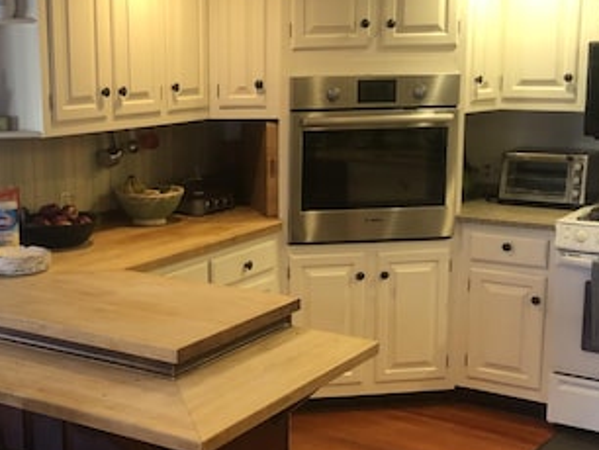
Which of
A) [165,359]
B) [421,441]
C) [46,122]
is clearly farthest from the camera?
[421,441]

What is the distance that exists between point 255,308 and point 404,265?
181 cm

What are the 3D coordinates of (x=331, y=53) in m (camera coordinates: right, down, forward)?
(0.14, -0.74, 4.28)

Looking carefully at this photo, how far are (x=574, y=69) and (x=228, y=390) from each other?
2761 mm

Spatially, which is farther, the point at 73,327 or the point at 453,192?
the point at 453,192

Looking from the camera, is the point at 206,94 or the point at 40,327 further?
the point at 206,94

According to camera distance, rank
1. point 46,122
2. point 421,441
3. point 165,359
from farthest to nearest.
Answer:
point 421,441 → point 46,122 → point 165,359

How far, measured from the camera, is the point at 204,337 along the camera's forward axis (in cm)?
250

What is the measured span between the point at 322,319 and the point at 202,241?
2.64ft

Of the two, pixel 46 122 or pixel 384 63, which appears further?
pixel 384 63

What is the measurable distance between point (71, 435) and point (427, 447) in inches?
75.0

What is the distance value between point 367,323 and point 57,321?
209 centimetres

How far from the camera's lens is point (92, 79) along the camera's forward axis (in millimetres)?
3705

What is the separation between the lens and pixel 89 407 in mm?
2244

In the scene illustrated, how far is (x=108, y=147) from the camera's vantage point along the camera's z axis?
14.1ft

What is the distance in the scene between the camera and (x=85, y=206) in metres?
4.22

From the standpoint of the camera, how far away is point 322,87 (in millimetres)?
4268

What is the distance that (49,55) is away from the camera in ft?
11.6

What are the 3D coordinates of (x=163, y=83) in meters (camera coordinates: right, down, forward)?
(-0.57, -0.60, 4.08)

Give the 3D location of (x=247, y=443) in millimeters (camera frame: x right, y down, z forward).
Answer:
(-150, 627, 2805)

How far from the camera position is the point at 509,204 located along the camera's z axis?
4.72 meters

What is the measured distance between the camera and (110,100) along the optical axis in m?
3.81

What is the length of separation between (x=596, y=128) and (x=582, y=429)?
1.31 m
